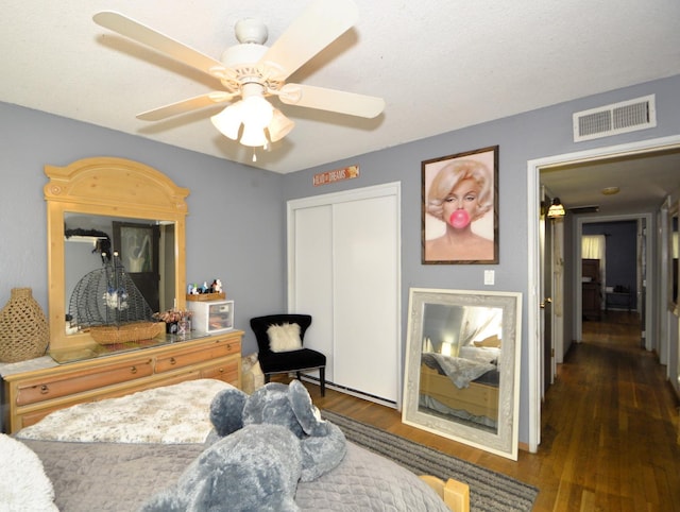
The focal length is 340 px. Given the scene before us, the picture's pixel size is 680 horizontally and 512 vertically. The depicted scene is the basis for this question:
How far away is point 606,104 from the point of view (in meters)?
2.17

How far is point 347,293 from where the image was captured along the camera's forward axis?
3.59 metres

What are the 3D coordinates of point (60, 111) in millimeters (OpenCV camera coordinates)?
(-1991, -1031, 2389)

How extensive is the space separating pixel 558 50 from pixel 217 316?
3091 mm

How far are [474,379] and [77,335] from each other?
304cm

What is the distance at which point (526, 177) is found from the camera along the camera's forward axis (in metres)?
2.47

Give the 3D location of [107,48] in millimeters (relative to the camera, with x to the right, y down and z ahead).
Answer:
(-1181, -1057, 1709)

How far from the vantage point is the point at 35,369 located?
2.02 metres

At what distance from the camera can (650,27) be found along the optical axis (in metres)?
1.56

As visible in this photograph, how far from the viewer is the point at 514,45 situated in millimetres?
1688

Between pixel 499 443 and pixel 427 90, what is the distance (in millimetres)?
2490

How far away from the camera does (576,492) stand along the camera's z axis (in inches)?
79.7

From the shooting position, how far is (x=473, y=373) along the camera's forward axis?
261 cm

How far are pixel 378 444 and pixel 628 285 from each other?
10.0 m

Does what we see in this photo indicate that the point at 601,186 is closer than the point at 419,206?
No

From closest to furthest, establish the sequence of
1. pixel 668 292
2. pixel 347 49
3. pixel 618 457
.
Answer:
pixel 347 49 < pixel 618 457 < pixel 668 292

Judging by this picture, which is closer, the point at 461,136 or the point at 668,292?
the point at 461,136

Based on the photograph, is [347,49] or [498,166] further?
[498,166]

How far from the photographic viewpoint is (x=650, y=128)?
80.1 inches

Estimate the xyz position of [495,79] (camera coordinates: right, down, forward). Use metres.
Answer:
(0.93, -1.06, 2.01)

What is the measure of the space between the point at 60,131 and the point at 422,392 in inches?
136

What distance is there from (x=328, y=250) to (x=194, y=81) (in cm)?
214

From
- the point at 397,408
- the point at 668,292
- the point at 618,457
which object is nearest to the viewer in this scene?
the point at 618,457
